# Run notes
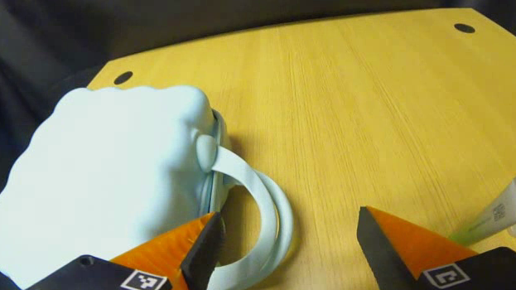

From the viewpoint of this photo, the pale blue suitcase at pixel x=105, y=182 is 16 cm away.
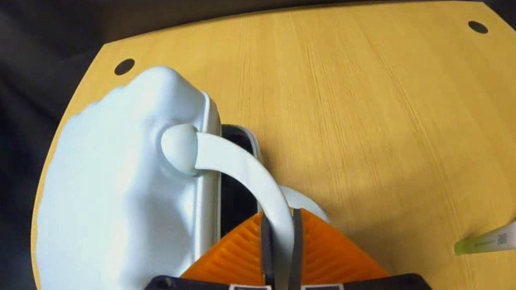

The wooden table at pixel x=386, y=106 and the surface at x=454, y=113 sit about 13 cm from each other.
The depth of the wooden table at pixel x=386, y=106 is 40 cm.
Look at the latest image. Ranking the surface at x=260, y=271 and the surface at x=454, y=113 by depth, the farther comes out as the surface at x=454, y=113.
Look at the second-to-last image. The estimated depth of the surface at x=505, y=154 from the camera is 23 cm.
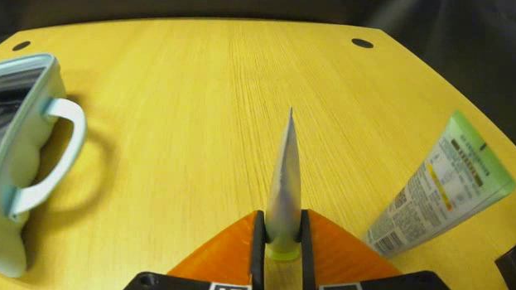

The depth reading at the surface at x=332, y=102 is 36 cm.
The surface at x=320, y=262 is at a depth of 9 cm.
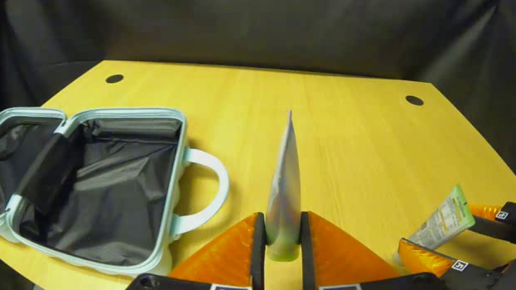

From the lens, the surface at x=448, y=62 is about 63 cm away.
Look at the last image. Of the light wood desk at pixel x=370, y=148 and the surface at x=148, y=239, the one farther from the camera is the light wood desk at pixel x=370, y=148.
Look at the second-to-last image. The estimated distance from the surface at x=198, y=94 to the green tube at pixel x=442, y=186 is 32 cm.
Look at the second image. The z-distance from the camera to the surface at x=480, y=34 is 41 cm.
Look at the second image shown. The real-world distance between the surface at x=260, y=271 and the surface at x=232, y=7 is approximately 53 cm.
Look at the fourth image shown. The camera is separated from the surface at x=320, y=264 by 9 cm.
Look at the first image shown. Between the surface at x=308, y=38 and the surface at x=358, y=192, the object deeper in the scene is the surface at x=308, y=38.
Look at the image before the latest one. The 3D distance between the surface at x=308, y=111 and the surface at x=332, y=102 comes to 5 cm.
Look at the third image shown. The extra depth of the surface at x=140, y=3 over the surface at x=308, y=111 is 17 cm.
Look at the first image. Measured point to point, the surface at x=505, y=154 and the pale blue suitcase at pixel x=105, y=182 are 42 cm apart.
